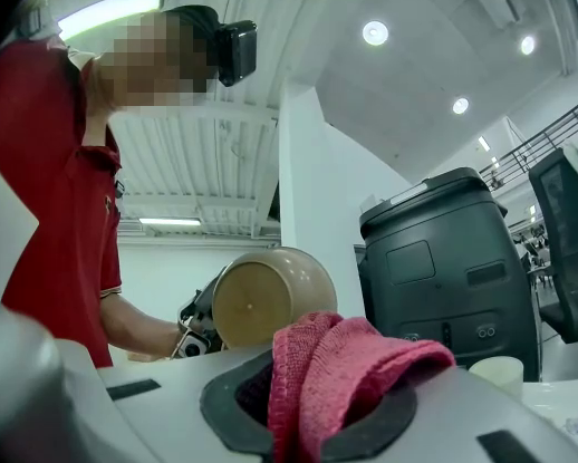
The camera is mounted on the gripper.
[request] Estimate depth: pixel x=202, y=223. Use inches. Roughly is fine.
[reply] 131 in
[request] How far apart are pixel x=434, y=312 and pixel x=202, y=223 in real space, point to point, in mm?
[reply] 3736 mm
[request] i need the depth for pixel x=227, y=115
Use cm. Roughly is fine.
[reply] 160 cm
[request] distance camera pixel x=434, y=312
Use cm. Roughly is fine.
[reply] 35 cm
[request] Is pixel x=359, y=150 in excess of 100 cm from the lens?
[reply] Yes
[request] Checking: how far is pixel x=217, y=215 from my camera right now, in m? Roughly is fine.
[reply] 3.47 m
